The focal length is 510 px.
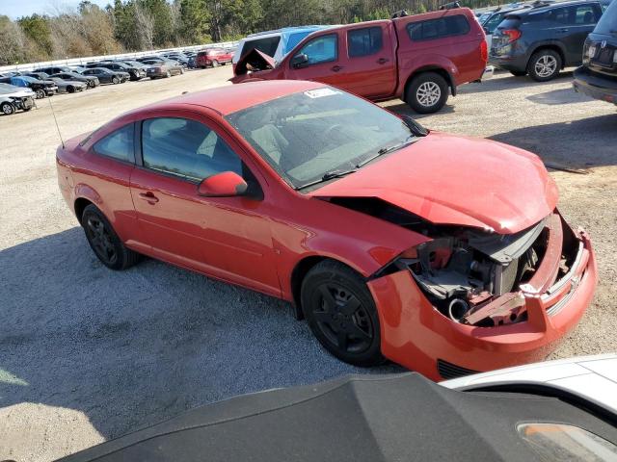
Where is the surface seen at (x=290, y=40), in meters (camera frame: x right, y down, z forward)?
(-0.54, -5.76, 15.47)

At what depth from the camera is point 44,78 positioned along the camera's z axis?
112ft

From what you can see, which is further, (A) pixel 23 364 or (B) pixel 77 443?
(A) pixel 23 364

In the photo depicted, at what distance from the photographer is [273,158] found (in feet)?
11.3

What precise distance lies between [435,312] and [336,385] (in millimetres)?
1103

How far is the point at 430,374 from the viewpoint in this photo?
2.78 meters

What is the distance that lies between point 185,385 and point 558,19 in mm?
12071

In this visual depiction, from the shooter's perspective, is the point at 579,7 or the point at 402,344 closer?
the point at 402,344

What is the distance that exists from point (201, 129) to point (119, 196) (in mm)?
1217

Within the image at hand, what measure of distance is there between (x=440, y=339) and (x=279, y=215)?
1236mm

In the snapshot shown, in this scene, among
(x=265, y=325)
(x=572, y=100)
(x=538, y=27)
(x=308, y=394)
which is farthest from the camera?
(x=538, y=27)

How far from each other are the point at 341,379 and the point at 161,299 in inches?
120

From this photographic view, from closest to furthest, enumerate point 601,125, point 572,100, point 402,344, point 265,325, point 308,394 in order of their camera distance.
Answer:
1. point 308,394
2. point 402,344
3. point 265,325
4. point 601,125
5. point 572,100

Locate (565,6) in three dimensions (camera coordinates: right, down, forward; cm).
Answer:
(590, -517, 1174)

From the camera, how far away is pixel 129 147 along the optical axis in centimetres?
441

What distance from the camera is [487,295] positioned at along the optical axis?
9.09 ft

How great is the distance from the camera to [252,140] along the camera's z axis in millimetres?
3537

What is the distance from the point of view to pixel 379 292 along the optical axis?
2812 millimetres

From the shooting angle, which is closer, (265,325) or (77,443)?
(77,443)

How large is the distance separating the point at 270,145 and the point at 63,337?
235cm

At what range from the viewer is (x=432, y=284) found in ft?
9.07

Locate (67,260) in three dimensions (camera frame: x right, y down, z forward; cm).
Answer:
(-265, 32, 563)

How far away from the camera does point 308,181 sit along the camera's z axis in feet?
10.9
